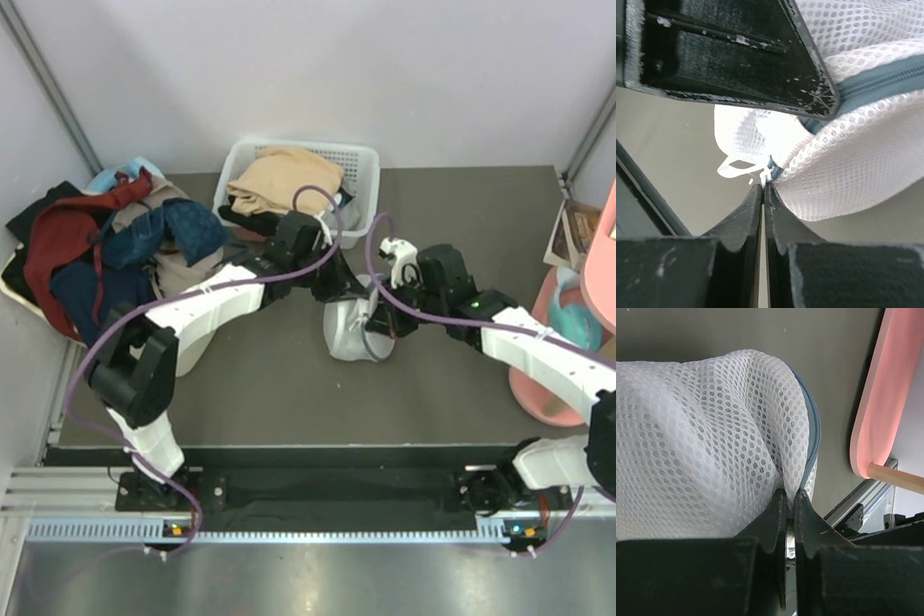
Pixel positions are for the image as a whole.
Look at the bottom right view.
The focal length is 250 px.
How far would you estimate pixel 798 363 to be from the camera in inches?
12.48

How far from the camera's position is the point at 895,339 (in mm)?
429

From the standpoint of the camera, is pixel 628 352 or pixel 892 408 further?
pixel 892 408

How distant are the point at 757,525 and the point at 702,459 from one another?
0.049m

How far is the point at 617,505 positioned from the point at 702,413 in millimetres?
71

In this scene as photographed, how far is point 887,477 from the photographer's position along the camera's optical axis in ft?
1.518

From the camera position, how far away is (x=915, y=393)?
579mm

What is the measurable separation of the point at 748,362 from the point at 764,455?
64 mm

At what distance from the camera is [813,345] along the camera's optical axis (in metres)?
0.326

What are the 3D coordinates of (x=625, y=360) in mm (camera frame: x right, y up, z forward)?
(-107, 76, 193)

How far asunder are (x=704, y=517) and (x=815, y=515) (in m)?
0.059

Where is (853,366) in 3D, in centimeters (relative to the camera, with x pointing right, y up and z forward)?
(13.8, 15.9, 40.5)

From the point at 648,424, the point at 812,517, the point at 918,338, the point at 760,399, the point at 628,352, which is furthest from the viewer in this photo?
the point at 918,338

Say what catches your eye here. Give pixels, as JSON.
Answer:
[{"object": "mesh", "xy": [690, 436]}]

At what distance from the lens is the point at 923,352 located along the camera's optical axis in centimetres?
53.0

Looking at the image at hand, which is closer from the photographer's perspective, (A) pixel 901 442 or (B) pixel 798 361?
(B) pixel 798 361

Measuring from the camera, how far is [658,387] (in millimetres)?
128

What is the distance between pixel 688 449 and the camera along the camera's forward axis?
0.122 metres
